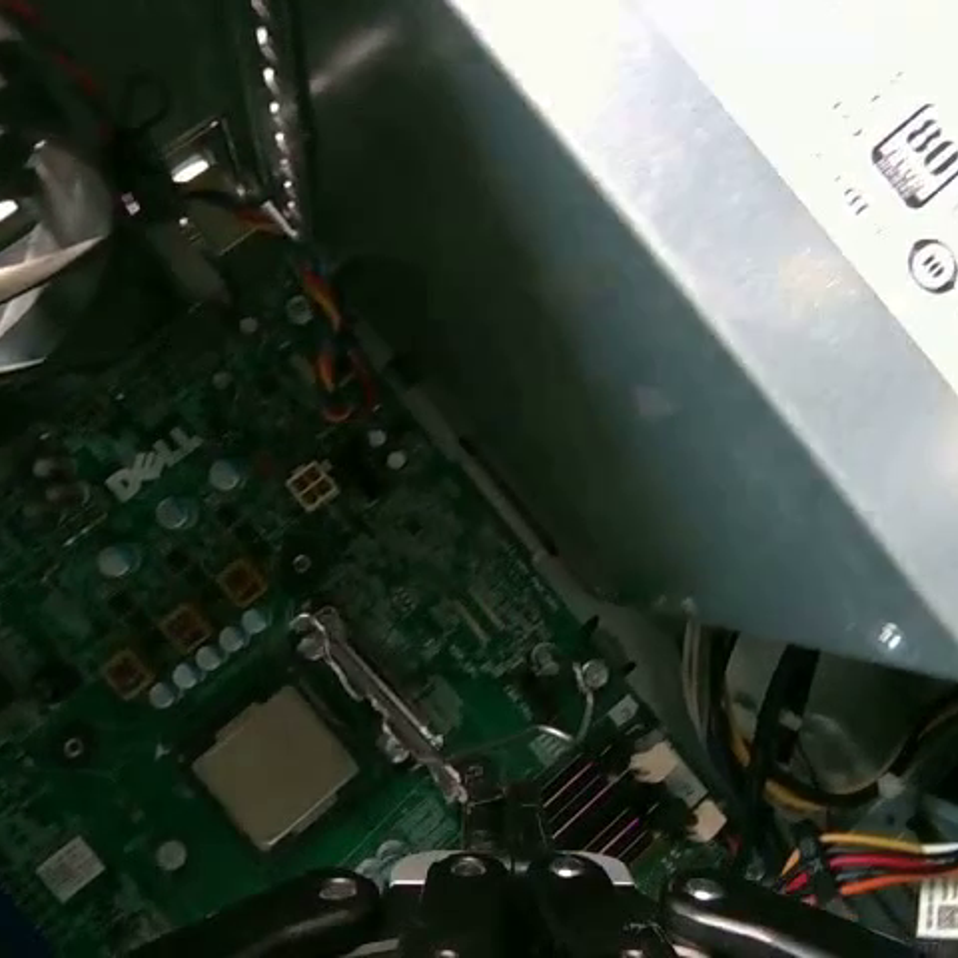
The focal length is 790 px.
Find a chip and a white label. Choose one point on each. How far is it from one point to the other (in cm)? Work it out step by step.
Chip: pixel (274, 767), depth ~ 20.7 cm
White label: pixel (74, 867), depth ~ 20.3 cm
Offset in the image plane ~ 5.7 cm
Depth offset = 20.7 - 20.3 = 0.4 cm
Straight-line distance = sqrt(offset in the image plane**2 + depth offset**2) = sqrt(5.7**2 + 0.4**2) = 5.7 cm
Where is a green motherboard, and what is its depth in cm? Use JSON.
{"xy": [80, 669], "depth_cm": 20.7}
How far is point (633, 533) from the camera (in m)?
0.162
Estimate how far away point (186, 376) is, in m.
0.217
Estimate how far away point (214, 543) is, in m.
0.214
